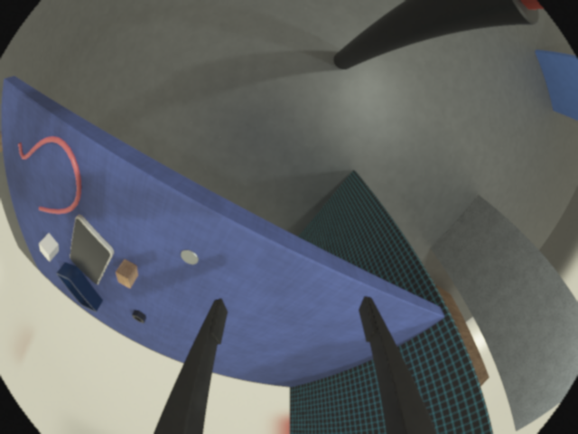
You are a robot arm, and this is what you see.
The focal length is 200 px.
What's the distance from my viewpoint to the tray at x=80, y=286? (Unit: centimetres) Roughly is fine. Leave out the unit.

23

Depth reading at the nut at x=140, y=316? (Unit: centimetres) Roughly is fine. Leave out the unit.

28

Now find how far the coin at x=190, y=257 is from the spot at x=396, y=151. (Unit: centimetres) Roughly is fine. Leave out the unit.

107

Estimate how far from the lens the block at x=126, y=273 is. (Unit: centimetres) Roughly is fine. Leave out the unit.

19

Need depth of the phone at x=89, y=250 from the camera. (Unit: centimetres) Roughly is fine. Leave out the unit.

19

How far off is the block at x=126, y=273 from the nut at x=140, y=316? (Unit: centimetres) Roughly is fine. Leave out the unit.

16

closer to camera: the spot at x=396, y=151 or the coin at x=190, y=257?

coin at x=190, y=257

